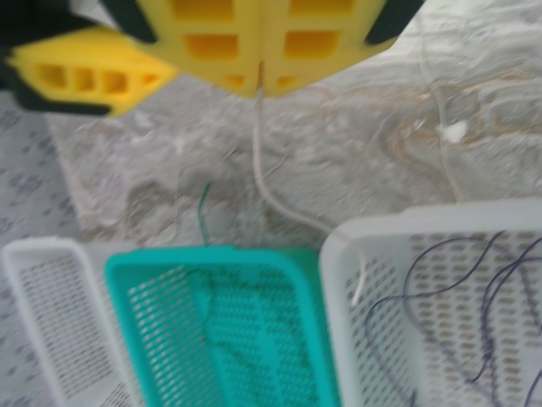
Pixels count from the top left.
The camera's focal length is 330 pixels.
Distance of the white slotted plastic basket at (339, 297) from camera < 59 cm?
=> Yes.
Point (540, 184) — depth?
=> About 24.8 cm.
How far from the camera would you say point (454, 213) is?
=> About 18.8 cm.
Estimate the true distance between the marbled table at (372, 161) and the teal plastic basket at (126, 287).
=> About 30.9 cm.
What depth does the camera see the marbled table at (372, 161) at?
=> About 30.6 cm.
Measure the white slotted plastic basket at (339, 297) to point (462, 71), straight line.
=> About 19.7 cm.
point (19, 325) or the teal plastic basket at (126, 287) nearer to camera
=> The teal plastic basket at (126, 287).
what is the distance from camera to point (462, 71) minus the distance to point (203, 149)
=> About -14.6 cm.
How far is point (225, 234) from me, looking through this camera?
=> About 41.8 cm.
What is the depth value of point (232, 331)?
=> About 45.2 cm.
